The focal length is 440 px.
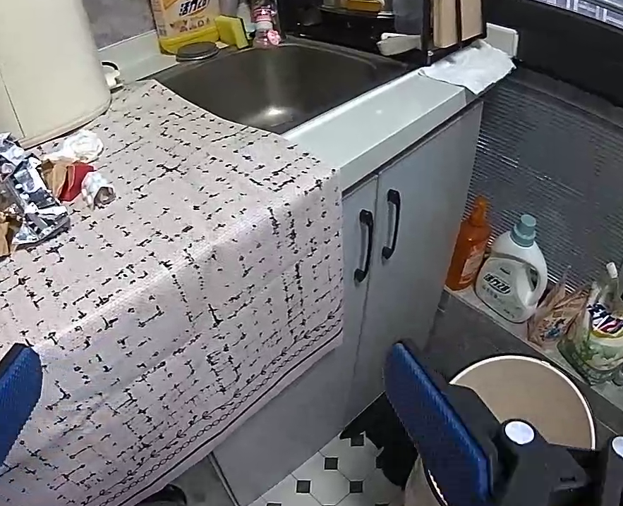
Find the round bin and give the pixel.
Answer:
(521, 414)

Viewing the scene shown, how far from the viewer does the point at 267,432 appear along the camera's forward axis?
0.723 meters

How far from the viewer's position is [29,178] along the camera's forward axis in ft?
1.193

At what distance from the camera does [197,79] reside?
0.730 metres

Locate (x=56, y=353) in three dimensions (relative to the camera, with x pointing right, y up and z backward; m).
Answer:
(-0.196, -0.084, -0.292)

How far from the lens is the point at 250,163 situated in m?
0.447

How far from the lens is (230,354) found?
451mm

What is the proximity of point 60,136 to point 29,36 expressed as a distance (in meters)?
0.159

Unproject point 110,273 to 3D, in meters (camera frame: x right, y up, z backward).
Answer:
(-0.169, -0.020, -0.340)

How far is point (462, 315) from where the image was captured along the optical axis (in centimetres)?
105.1

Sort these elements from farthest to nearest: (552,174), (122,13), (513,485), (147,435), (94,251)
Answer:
(552,174), (122,13), (147,435), (94,251), (513,485)

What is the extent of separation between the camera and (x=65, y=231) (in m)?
0.383

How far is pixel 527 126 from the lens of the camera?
0.816 m

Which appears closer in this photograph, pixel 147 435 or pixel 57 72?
pixel 147 435

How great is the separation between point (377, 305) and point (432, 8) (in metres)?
0.497

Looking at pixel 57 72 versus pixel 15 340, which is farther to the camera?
pixel 57 72

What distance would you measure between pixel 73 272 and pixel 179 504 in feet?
1.623

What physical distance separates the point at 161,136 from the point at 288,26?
0.443m
